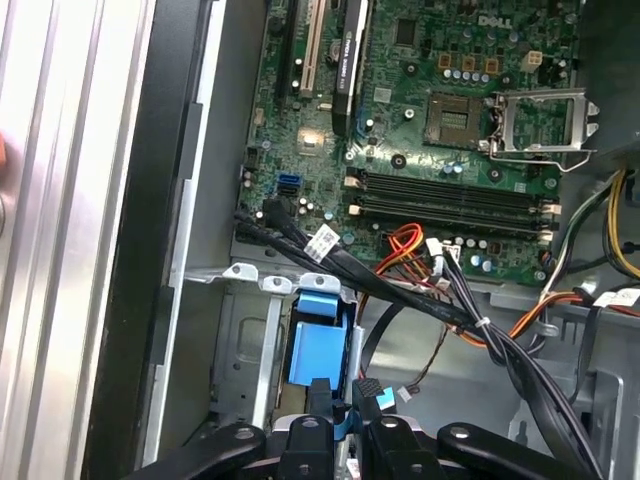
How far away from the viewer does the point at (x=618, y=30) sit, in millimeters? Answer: 271 mm
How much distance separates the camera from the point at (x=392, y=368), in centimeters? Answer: 32.0 cm
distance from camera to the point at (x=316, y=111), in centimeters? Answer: 31.4 cm
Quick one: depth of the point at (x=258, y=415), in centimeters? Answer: 17.0 cm
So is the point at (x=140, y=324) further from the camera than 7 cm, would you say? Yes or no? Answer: yes
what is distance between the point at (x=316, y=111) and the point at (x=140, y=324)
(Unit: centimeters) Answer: 22.1 cm
